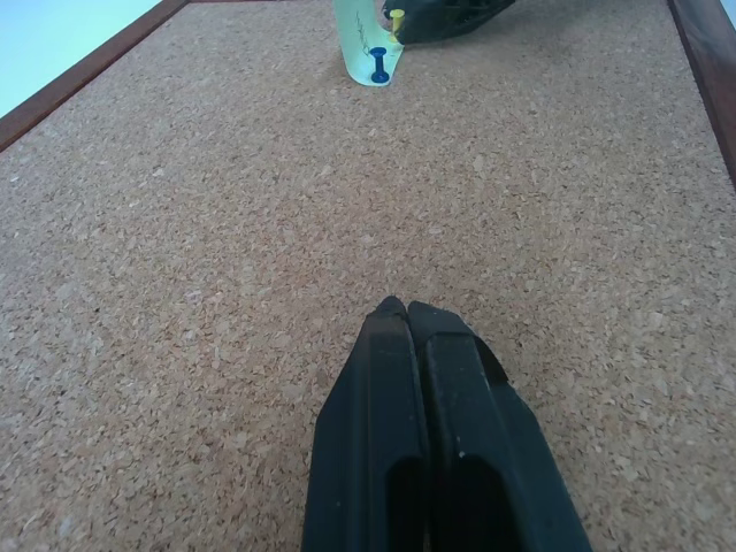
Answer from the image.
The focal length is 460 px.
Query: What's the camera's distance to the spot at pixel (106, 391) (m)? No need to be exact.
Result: The depth is 0.10 m.
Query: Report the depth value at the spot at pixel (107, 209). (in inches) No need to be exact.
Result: 6 in.
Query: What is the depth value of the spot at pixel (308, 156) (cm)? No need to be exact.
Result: Estimated at 15 cm.
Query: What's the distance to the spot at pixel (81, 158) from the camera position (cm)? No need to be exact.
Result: The camera is 17 cm from the spot at pixel (81, 158).
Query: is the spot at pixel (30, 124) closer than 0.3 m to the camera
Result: Yes
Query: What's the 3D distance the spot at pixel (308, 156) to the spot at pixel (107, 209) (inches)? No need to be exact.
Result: Somewhere around 3 in.
